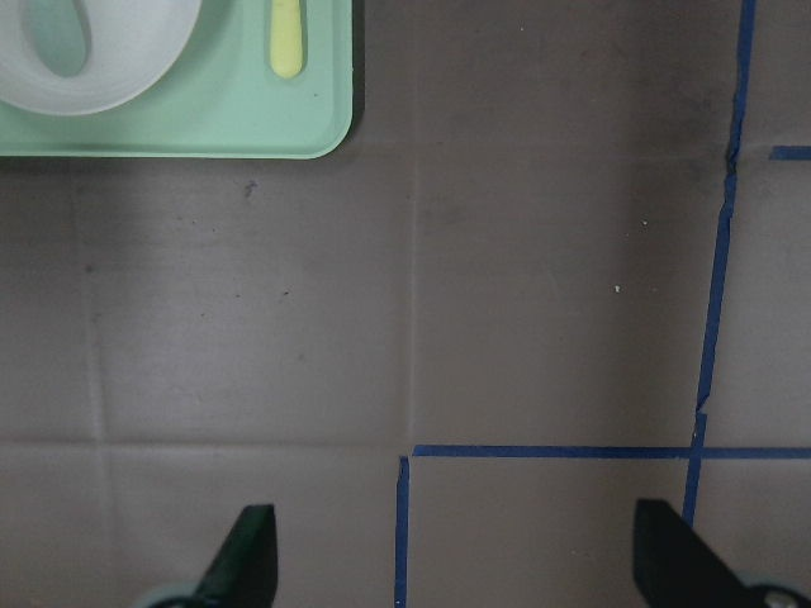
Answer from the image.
Can you see if the tray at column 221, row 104 is left of the fingertips? True or false?
true
What's the approach distance from the fingertips to the tray in mm?
273 millimeters
